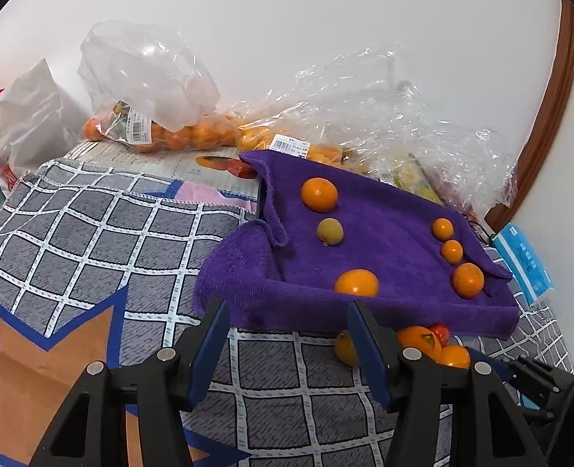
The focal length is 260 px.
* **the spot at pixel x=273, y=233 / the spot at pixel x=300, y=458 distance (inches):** 6
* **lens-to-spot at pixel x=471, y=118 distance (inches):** 16
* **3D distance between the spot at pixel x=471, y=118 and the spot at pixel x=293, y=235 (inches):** 20
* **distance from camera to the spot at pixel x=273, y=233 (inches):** 8
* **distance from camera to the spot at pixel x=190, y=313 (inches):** 6
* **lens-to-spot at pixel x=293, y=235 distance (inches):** 9
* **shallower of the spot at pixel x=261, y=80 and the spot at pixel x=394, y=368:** spot at pixel x=394, y=368
